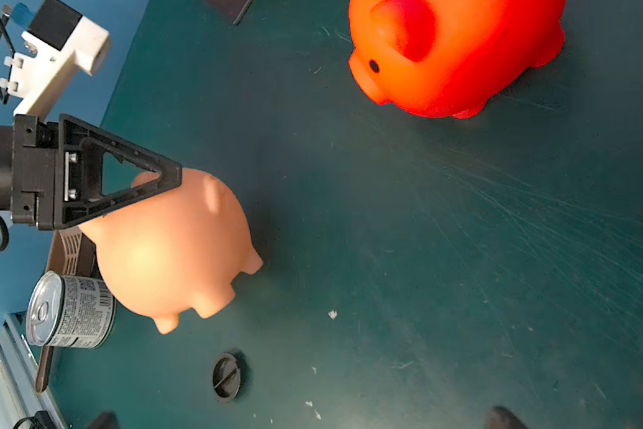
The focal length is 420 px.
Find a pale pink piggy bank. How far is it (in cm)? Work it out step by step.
Pixel: (173, 245)
Opposite edges: (109, 289), (244, 216)
Size in the image = √((244 - 109)² + (289 - 216)²) = 153 px
Real size ≈ 10.8 cm
Depth = focal length × real size / size in the image = 420 × 10.8 / 153 = 29.6 cm
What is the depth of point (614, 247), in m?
0.213
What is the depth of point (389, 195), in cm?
29.9
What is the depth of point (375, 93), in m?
0.254
